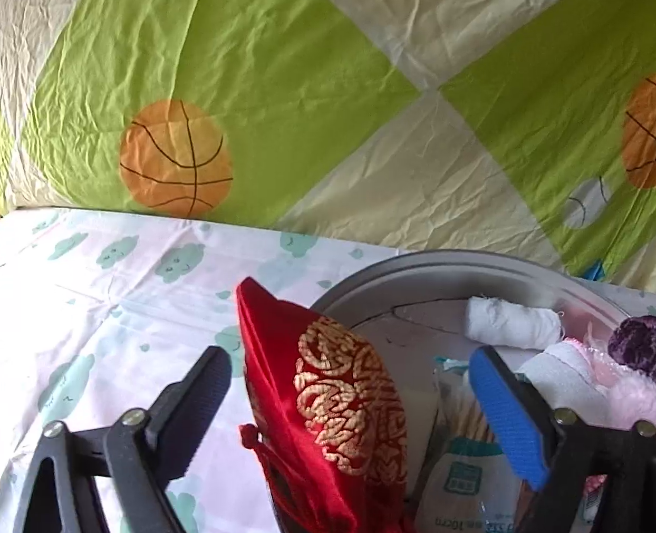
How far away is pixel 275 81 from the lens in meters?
0.24

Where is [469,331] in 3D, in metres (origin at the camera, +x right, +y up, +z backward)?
(0.110, -0.051, -0.231)

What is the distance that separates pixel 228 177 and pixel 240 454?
10.22 inches

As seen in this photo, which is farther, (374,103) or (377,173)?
(377,173)

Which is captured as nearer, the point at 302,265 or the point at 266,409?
the point at 266,409

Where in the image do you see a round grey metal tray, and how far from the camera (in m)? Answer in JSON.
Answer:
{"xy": [464, 265], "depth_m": 0.228}

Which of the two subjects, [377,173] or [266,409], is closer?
[266,409]

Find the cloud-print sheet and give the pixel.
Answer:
(69, 302)

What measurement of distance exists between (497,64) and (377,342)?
256 mm

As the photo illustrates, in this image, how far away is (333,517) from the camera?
0.237ft

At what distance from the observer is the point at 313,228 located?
0.35 metres

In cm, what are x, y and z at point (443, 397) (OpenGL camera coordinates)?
(5.1, -5.9, -13.0)

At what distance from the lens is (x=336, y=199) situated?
0.33 m

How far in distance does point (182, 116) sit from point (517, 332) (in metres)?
0.35

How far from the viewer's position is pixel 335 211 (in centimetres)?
33.9

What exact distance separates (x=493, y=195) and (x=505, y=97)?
10.5 cm

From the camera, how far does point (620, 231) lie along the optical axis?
27.5cm

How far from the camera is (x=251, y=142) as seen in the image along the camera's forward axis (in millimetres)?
284

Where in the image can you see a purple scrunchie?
(652, 350)

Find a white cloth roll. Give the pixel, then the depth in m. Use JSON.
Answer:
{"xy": [512, 323], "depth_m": 0.219}

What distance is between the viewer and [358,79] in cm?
23.6
